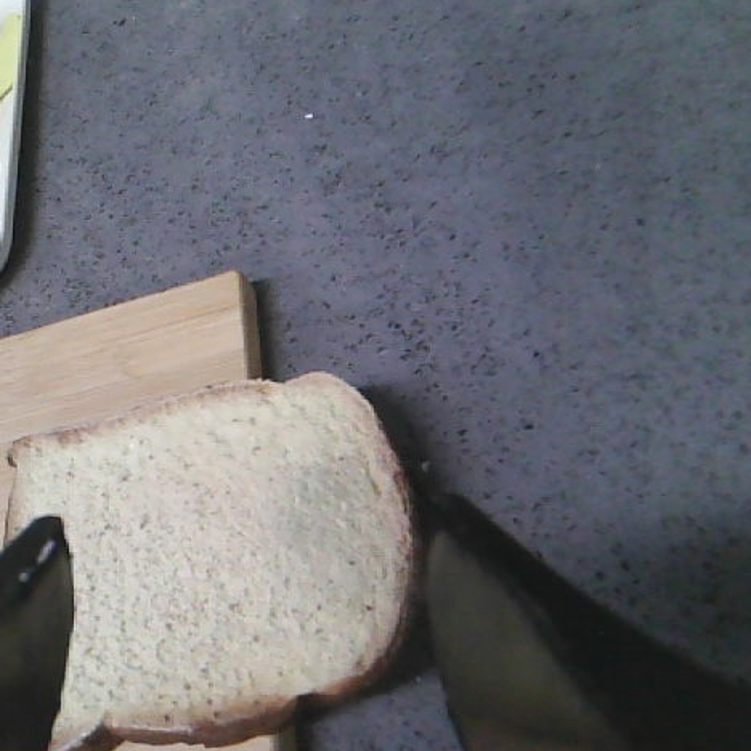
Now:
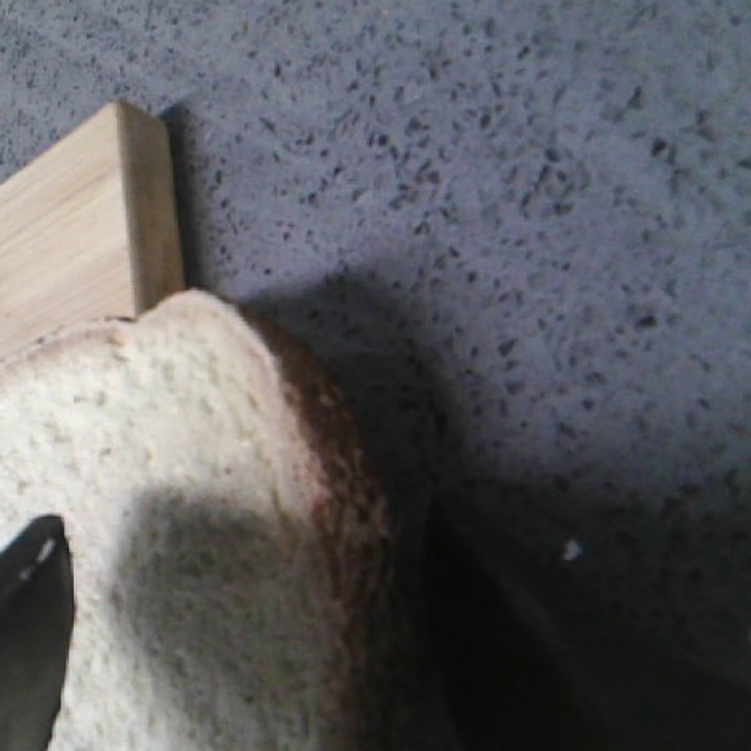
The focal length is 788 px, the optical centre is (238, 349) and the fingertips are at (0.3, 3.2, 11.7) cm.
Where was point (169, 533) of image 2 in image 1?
[301, 488]
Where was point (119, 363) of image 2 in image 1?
[267, 403]
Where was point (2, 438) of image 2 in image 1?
[170, 439]
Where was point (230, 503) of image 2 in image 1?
[341, 474]
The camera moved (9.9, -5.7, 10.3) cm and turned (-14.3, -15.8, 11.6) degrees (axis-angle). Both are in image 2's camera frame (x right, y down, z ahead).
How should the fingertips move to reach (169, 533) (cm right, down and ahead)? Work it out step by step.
Match in image 1: (301, 488)
Lens distortion: small
Corrected for the turn = (301, 488) rotated by (14.3, 15.8, -11.6) degrees = (537, 253)
Shift in x = 537 - 169 = 368 px
Pixels from centre = 537 - 238 = 299 px
Depth = (focal length · move right - pixels from centre · move ahead) / shift = (788 · 9.9 - 299 · 10.3) / 368 = (7801.2 - 3079.7) / 368 = 4721.5 / 368 = 12.8 cm
Right of the camera = (x - centre x) · depth / focal length = (169 - 238) · 12.8 / 788 = -1.1 cm
Down from the camera = (y - centre y) · depth / focal length = (533 - 349) · 12.8 / 788 = 3.0 cm
From the fingertips = (right, down, depth) - fingertips = (-1.1, 3.0, 12.8) - (0.3, 3.2, 11.7) = (-1.4, -0.2, 1.1) cm
Between the fingers? maybe
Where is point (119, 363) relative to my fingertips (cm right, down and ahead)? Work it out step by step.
Match in image 1: (267, 403)
Lens distortion: small
Corrected for the turn = (267, 403) rotated by (14.3, 15.8, -11.6) degrees = (485, 172)
Shift in x = 485 - 119 = 366 px
Pixels from centre = 485 - 238 = 247 px
Depth = (focal length · move right - pixels from centre · move ahead) / shift = (788 · 9.9 - 247 · 10.3) / 366 = (7801.2 - 2544.1) / 366 = 5257.1 / 366 = 14.4 cm
Right of the camera = (x - centre x) · depth / focal length = (119 - 238) · 14.4 / 788 = -2.2 cm
Down from the camera = (y - centre y) · depth / focal length = (363 - 349) · 14.4 / 788 = 0.3 cm
From the fingertips = (right, down, depth) - fingertips = (-2.2, 0.3, 14.4) - (0.3, 3.2, 11.7) = (-2.5, -2.9, 2.7) cm
Between the fingers? no
